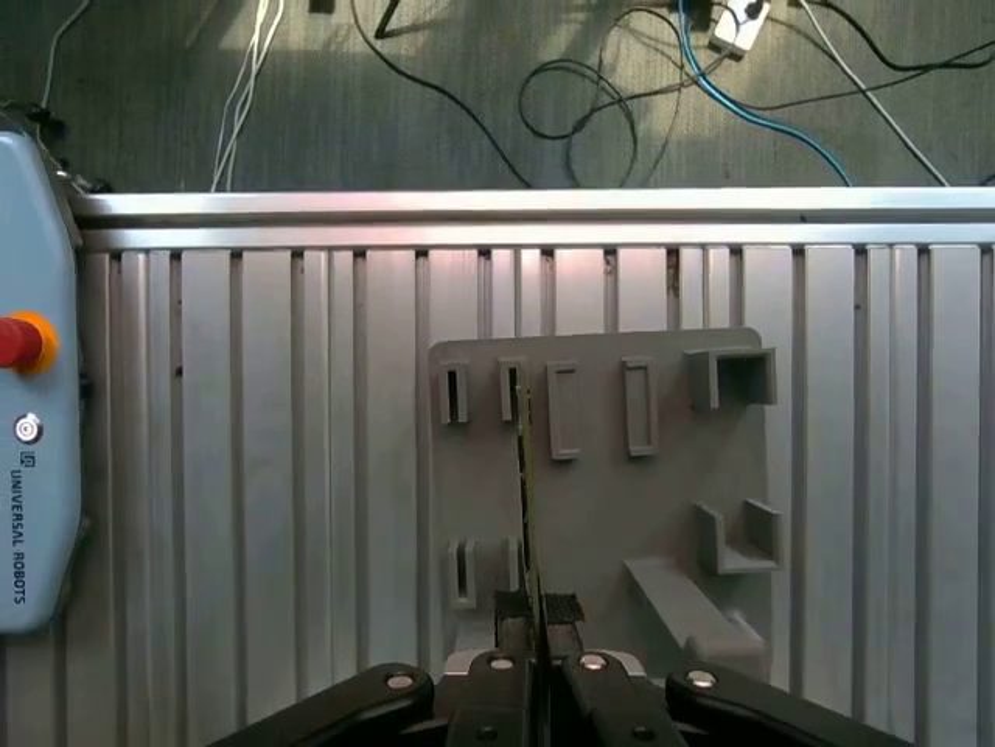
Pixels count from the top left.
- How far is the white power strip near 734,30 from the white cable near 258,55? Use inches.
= 37.1
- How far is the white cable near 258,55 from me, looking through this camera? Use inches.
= 48.3
